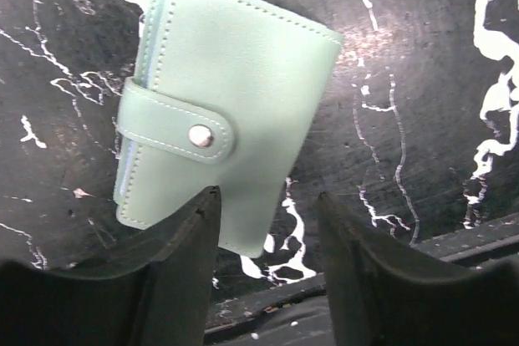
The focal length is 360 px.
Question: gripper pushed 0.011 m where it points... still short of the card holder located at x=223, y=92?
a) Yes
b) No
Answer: a)

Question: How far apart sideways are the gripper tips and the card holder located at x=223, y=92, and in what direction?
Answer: 16 mm to the left

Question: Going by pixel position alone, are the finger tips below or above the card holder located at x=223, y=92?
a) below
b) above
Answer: a)

